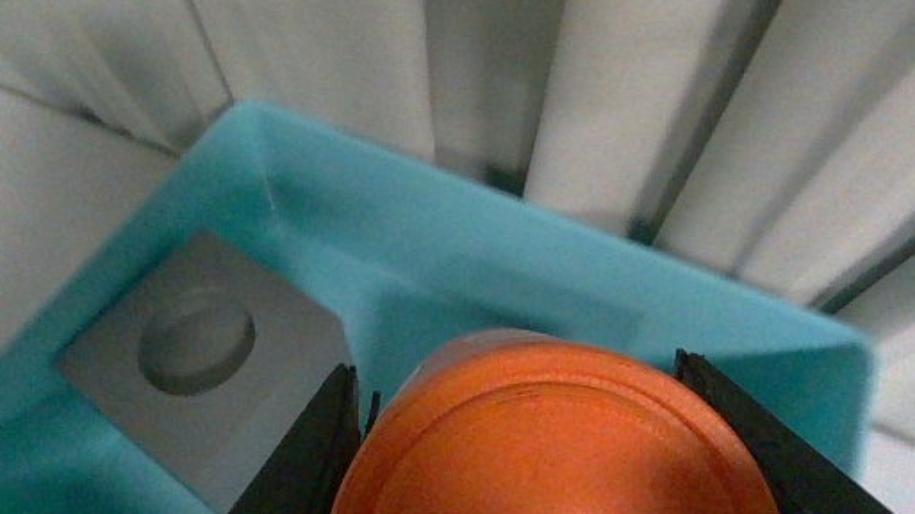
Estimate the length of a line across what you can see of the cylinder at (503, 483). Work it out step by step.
Actual size ≈ 4.3 cm
Endpoints: (341, 483), (766, 483)
Size in the image = 766 - 341 = 425 px
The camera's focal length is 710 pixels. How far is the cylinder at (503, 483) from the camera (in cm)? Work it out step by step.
Distance = focal length · actual size / size in the image = 710 · 4.3 / 425 = 7.2 cm
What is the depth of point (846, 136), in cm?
22.6
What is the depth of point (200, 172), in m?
0.358
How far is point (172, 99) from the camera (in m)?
0.410
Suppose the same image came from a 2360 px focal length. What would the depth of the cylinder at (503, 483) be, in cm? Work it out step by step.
Distance = focal length · actual size / size in the image = 2360 · 4.3 / 425 = 23.9 cm
